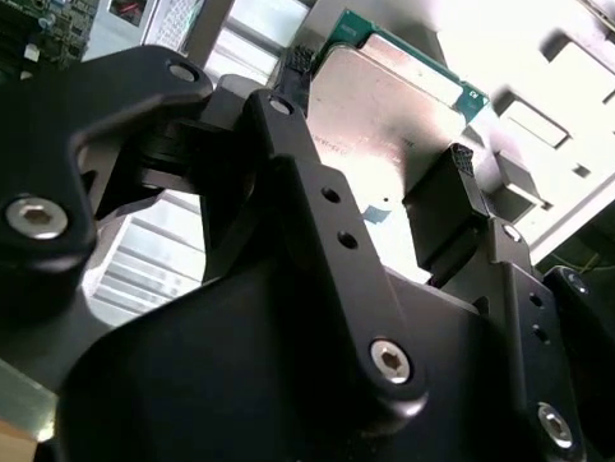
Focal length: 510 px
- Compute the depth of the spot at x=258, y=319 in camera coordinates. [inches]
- About 2.9 inches.
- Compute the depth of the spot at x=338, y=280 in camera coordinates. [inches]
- About 2.9 inches.
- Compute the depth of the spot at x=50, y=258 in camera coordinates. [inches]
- About 2.5 inches.
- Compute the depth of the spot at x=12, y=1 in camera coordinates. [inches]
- About 12.4 inches.
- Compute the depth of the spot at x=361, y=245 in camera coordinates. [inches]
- About 3.3 inches.
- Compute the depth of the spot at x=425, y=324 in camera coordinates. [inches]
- About 3.5 inches.
